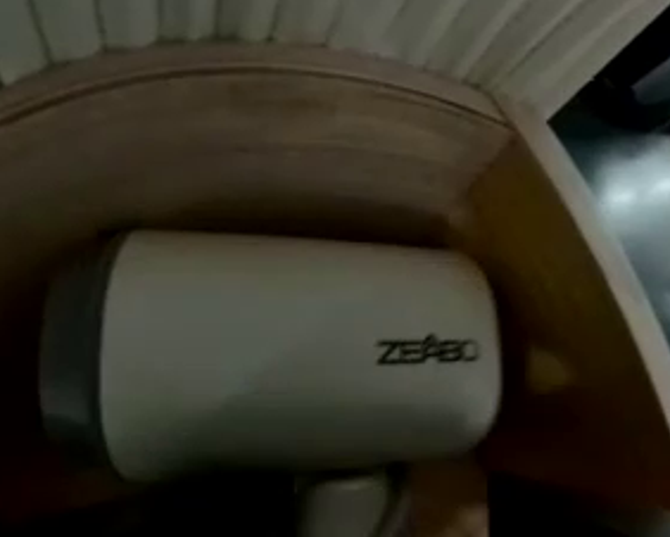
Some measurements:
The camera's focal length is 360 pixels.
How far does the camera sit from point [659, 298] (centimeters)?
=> 106.5 cm
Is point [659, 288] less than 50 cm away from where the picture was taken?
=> no
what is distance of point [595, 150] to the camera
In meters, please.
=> 1.346 m
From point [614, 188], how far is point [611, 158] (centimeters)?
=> 20.7 cm
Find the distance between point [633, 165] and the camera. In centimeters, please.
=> 140.7 cm
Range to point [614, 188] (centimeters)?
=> 128.1 cm
